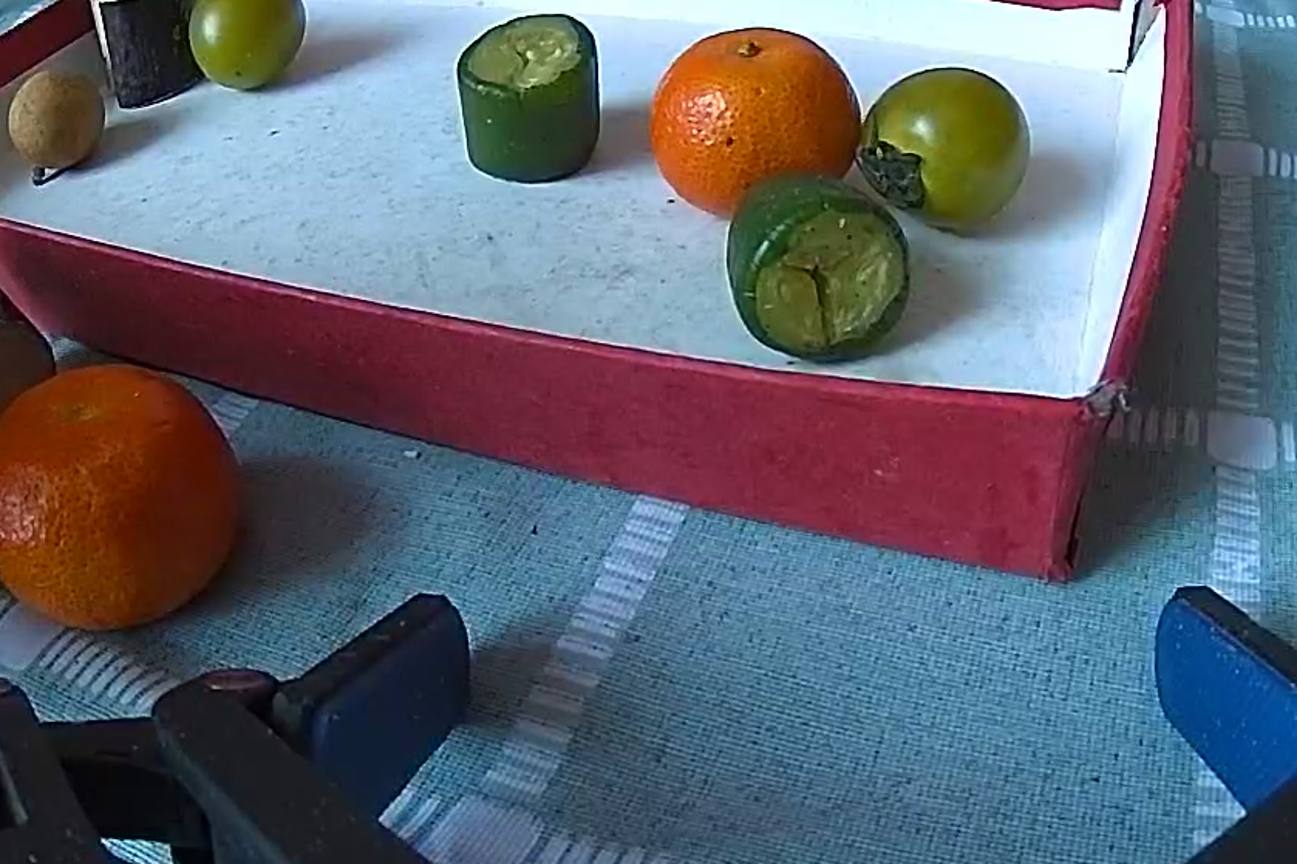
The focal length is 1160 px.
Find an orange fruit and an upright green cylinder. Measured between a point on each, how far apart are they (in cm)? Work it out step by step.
Orange fruit: at (752, 118), depth ≈ 22.4 cm
Upright green cylinder: at (527, 95), depth ≈ 23.7 cm
Difference in the image plane ≈ 4.9 cm
Depth difference = 23.7 - 22.4 = 1.3 cm
Straight-line distance = √(difference in the image plane² + depth difference²) = √(4.9² + 1.3²) = 5.1 cm
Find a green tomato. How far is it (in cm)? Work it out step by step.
Position in the image: (946, 149)
Opposite edges: (865, 129), (1027, 165)
Span in pixels = √((1027 - 865)² + (165 - 129)²) = 166 px
Physical span ≈ 3.3 cm
Distance = focal length · physical span / span in pixels = 1160 · 3.3 / 166 = 23.1 cm
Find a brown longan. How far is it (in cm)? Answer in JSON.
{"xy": [53, 118], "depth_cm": 25.3}
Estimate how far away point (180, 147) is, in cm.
27.3
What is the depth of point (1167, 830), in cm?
13.1
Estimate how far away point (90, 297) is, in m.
0.193
